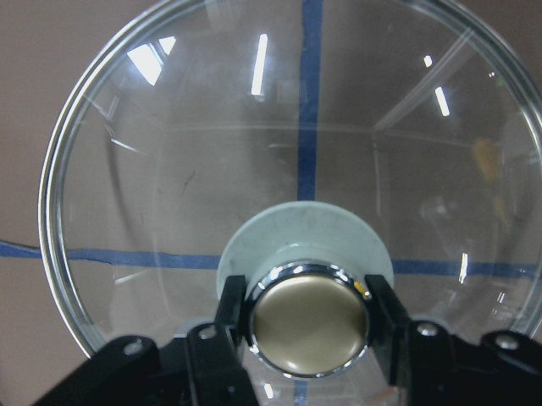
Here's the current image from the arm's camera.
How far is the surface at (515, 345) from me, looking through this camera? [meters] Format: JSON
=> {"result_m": 0.101}
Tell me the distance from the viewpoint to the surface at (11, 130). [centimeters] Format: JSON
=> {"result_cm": 24.4}
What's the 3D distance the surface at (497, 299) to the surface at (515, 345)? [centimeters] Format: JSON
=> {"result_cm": 18.3}
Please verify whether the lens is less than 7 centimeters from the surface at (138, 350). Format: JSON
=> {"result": false}
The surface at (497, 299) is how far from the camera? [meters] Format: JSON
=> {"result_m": 0.261}
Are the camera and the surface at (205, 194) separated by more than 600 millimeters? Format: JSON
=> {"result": false}
